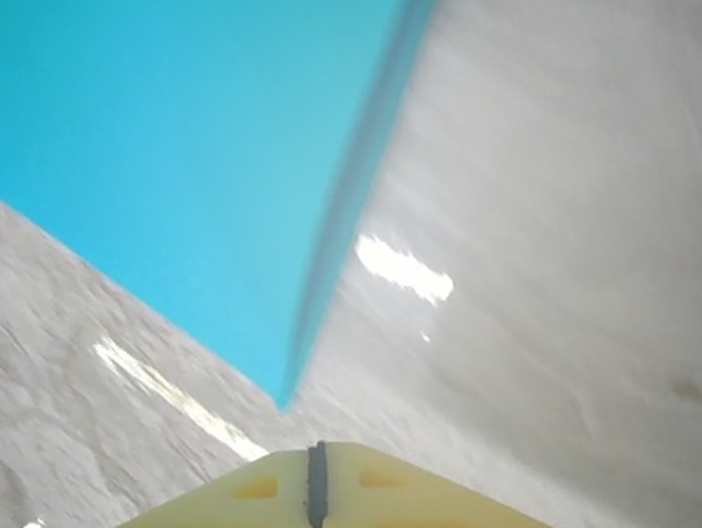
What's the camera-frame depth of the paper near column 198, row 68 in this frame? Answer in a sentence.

The paper near column 198, row 68 sits about 11.1 cm away.

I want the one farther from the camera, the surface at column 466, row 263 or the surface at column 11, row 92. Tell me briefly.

Farther: the surface at column 11, row 92

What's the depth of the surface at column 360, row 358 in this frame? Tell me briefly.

Roughly 11.4 cm.

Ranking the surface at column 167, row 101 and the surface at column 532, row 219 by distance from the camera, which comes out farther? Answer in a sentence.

It's the surface at column 167, row 101.

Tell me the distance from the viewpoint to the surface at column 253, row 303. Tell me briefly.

Maybe 12.0 cm.

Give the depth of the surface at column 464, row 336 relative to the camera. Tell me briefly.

Around 10.3 cm.

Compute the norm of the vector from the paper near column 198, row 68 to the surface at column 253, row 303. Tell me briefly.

roughly 3.9 cm

